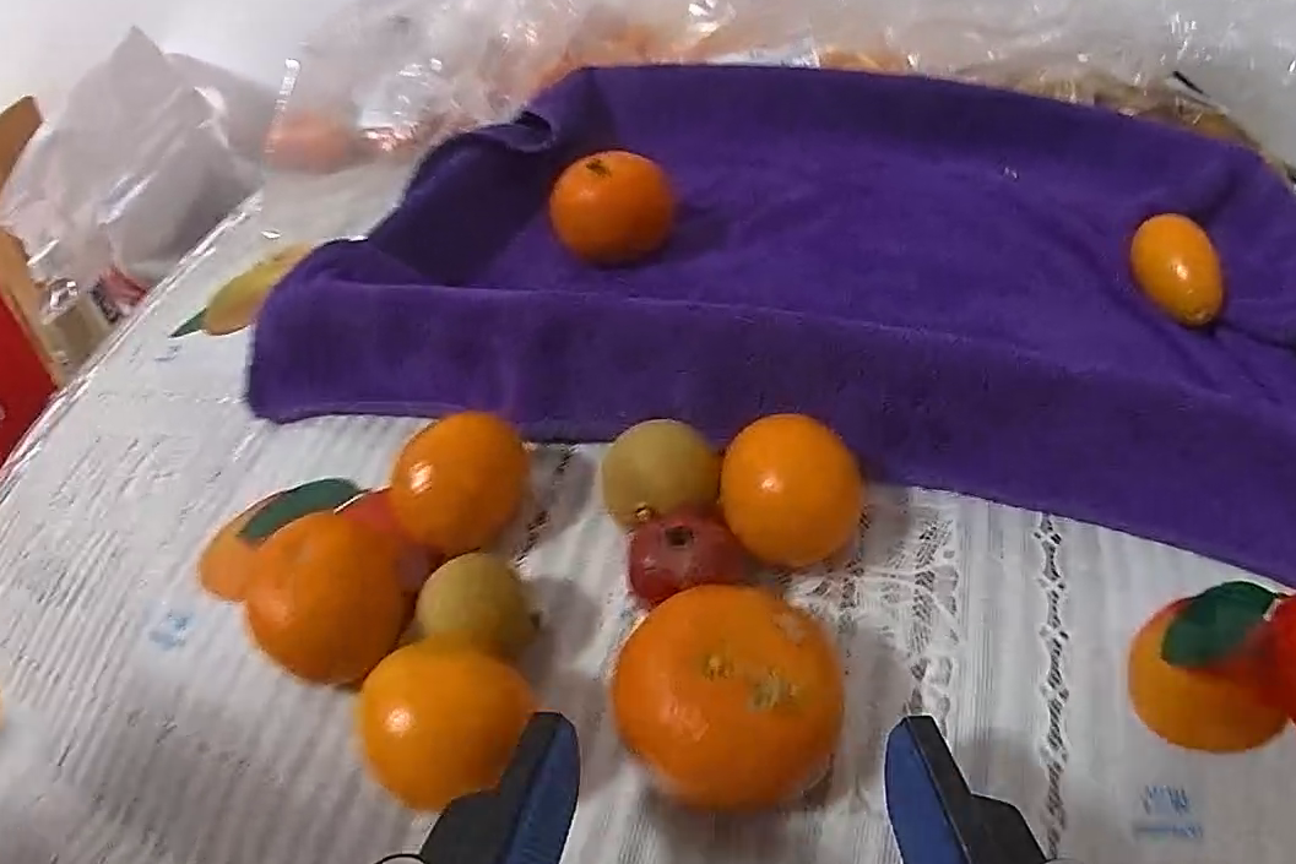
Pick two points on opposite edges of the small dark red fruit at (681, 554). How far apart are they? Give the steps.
Physical size ≈ 2.3 cm
Edge pixels: (627, 569), (736, 540)
Size in the image = √((736 - 627)² + (569 - 540)²) = 113 px
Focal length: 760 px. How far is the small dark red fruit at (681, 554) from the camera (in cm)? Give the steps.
Distance = focal length · physical size / size in the image = 760 · 2.3 / 113 = 15.5 cm
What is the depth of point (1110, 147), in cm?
26.3
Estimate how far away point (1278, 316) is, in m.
0.200
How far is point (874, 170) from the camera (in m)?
0.285
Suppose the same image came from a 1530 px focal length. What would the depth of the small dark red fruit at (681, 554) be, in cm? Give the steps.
Distance = focal length · physical size / size in the image = 1530 · 2.3 / 113 = 31.1 cm
